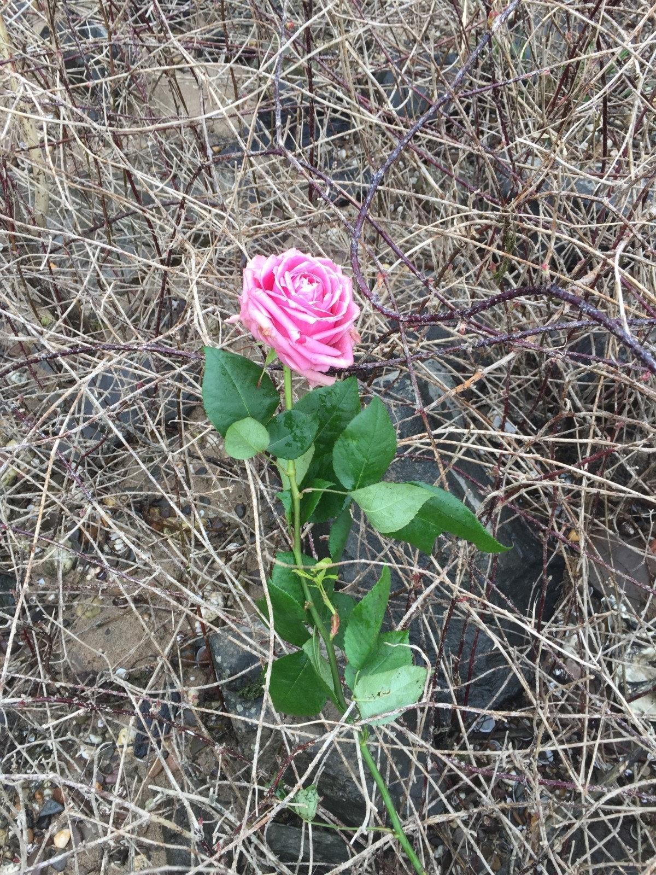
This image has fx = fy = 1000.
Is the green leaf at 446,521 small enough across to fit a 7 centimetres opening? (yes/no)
yes
